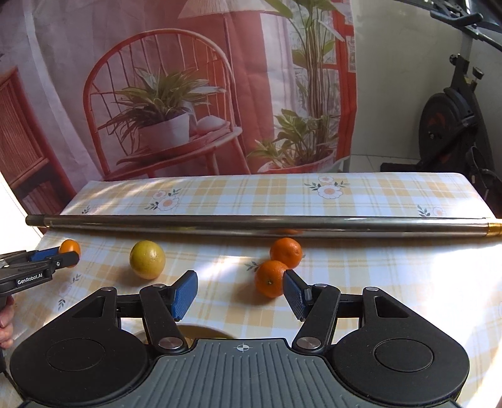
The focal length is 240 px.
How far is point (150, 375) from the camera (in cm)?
4.3
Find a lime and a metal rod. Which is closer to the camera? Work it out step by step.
Lime: at (147, 257), depth ≈ 25.9 cm
Metal rod: at (227, 225), depth ≈ 29.6 cm
Depths: 25.9 < 29.6
Closer to the camera: lime
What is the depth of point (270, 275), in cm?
22.4
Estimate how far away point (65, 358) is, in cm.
3.9
